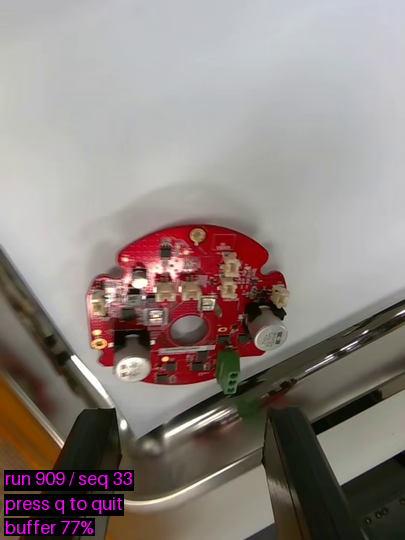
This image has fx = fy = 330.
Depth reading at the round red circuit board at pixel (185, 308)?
152 mm

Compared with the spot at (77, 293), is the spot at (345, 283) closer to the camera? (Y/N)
N

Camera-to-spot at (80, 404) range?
157 mm

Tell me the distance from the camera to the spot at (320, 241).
165 mm

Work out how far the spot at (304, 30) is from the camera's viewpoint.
134 mm

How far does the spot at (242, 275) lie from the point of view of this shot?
149 mm

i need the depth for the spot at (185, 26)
125 mm

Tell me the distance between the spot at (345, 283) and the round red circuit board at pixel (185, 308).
89 mm

